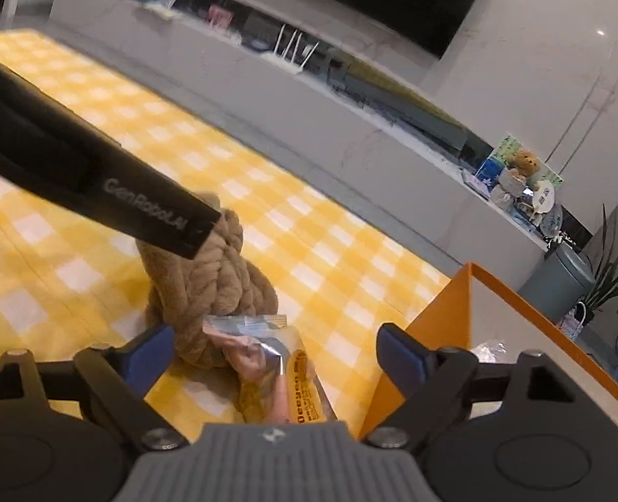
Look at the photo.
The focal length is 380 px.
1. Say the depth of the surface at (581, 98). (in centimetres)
131.9 cm
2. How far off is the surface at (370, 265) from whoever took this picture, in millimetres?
426 mm
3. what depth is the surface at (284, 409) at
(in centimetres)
19.1 cm
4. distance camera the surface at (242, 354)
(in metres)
0.210 m
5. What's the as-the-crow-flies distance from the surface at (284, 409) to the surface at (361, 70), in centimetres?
172.3 cm
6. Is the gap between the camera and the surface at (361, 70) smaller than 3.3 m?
Yes
